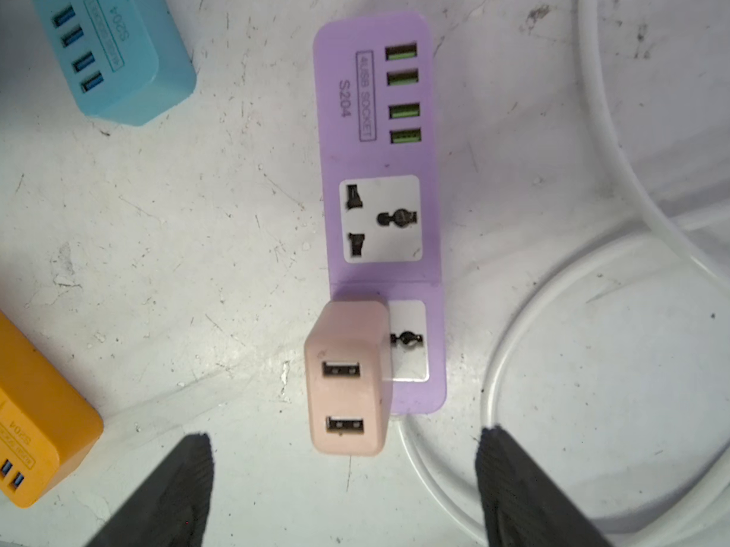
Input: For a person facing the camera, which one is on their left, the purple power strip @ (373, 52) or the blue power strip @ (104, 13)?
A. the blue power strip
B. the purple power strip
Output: B
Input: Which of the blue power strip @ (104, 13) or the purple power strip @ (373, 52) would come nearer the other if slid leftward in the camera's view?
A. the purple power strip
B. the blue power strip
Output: A
